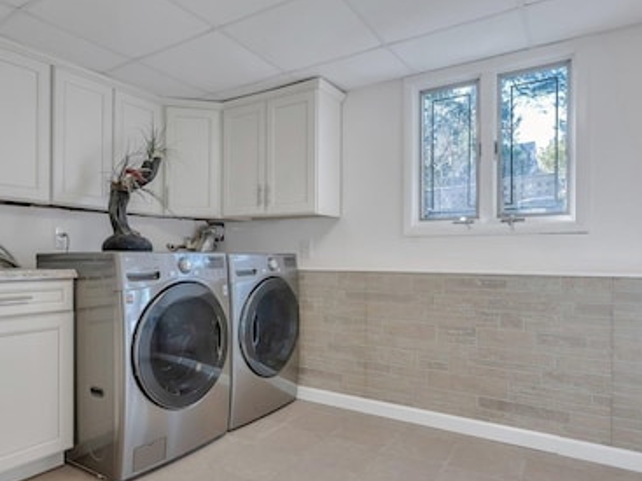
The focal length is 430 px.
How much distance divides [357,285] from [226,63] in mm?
1698

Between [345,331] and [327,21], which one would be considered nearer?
[327,21]

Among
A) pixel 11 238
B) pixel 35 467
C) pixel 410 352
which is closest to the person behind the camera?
pixel 35 467

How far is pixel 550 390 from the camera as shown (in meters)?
2.47

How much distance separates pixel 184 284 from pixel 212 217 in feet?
3.85

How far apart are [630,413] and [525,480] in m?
0.65

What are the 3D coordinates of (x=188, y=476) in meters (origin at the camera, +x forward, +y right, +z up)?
(1.99, -0.65, -1.14)

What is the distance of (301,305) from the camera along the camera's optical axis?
10.6 ft

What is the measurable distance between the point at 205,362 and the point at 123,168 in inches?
55.6

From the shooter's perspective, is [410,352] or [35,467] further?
[410,352]

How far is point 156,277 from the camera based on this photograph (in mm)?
2081

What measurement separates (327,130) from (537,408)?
7.16 ft

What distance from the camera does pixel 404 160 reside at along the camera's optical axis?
307cm

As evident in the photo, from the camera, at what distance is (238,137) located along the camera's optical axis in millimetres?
3282

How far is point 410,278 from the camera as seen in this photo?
2.88 m

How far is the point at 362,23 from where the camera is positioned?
2339mm

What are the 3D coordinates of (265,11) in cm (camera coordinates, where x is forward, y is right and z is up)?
(217, -29, 113)

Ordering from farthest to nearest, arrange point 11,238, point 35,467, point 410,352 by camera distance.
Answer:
point 410,352, point 11,238, point 35,467

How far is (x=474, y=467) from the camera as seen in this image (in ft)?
7.30

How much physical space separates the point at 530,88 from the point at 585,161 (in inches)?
22.4

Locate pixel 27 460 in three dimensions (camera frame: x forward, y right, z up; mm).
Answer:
(1825, -1361, -1017)

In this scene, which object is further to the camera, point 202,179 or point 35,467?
point 202,179

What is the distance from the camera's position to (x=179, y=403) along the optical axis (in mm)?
2157
